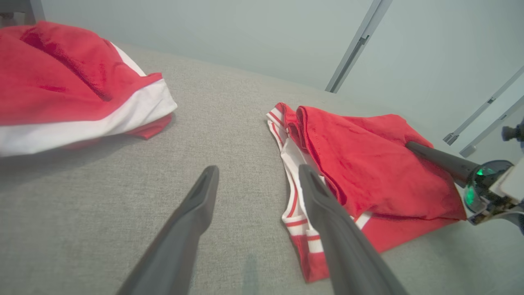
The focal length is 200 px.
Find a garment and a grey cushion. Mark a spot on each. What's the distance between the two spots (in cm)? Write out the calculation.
Garment: at (395, 193), depth ≈ 21.5 cm
Grey cushion: at (91, 198), depth ≈ 14.5 cm
Difference in the image plane ≈ 27.0 cm
Depth difference = 21.5 - 14.5 = 7.0 cm
Distance = √(difference in the image plane² + depth difference²) = √(27.0² + 7.0²) = 27.9 cm
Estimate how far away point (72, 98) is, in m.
0.148
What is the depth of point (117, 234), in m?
0.136
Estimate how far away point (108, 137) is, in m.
0.183
